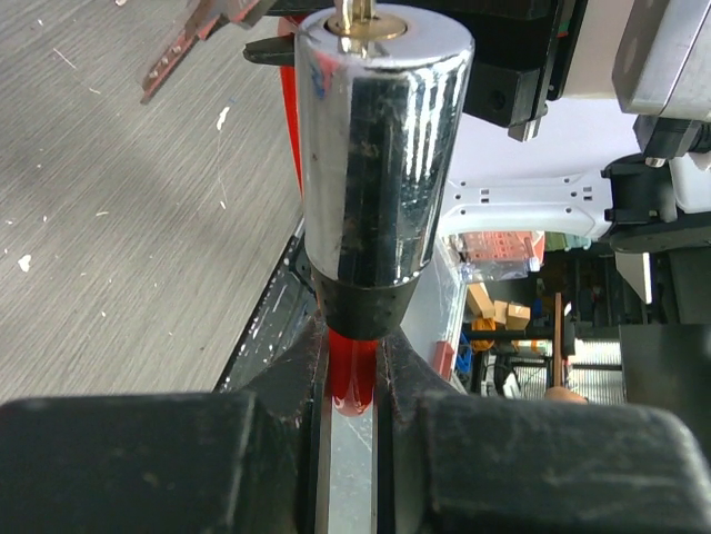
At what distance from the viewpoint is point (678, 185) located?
377 millimetres

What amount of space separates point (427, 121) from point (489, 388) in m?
4.276

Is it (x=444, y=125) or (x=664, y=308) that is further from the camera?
(x=664, y=308)

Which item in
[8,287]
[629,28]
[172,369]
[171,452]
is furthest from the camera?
[172,369]

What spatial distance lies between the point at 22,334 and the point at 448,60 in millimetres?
322

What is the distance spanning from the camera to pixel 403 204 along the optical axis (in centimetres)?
8.8

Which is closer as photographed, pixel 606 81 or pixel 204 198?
pixel 606 81

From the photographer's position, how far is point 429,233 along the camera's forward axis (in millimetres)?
97

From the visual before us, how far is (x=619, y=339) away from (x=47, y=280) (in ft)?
14.558

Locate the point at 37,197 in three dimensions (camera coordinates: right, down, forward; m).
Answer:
(-0.218, -0.049, 0.294)

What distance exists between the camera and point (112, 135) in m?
0.344

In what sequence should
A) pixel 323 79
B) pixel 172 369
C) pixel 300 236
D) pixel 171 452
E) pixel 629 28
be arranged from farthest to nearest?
pixel 300 236 > pixel 172 369 > pixel 629 28 > pixel 323 79 > pixel 171 452

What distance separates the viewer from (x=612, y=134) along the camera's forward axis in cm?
67.6

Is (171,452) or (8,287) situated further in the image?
(8,287)

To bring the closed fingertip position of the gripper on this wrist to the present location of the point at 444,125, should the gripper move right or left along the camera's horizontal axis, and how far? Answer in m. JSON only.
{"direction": "right", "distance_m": 0.019}

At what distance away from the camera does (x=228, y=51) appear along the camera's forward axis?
45.9cm

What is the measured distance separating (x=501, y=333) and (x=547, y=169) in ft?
11.077

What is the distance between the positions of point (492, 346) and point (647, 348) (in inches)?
49.00

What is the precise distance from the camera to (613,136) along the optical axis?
0.677 m

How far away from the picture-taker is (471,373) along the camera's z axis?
13.368ft

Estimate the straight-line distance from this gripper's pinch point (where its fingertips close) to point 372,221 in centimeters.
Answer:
6.7

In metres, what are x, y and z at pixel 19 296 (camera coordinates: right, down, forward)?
(-0.220, 0.018, 0.281)

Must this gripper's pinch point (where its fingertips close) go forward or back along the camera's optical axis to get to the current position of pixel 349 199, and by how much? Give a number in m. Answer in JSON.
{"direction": "back", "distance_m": 0.063}

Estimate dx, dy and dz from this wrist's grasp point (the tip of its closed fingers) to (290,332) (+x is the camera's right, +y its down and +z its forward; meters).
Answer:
(-0.075, 0.057, 0.363)

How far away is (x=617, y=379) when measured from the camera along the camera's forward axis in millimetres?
3824

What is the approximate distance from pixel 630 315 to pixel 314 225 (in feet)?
16.319

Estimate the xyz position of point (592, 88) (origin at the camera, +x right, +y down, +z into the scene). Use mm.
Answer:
(89, -68, 162)
